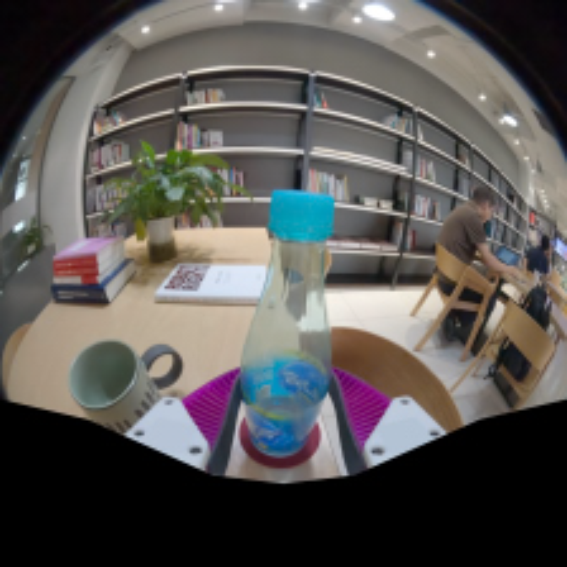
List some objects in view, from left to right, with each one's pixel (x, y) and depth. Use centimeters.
green potted plant: [158, 191], 43.0 cm
white book: [188, 282], 45.7 cm
stacked book: [188, 135], 138.3 cm
stacked book: [335, 186], 177.8 cm
stacked book: [348, 241], 200.3 cm
wooden chair: [393, 370], 34.8 cm
gray bookshelf: [406, 168], 165.7 cm
wooden chair: [456, 269], 103.5 cm

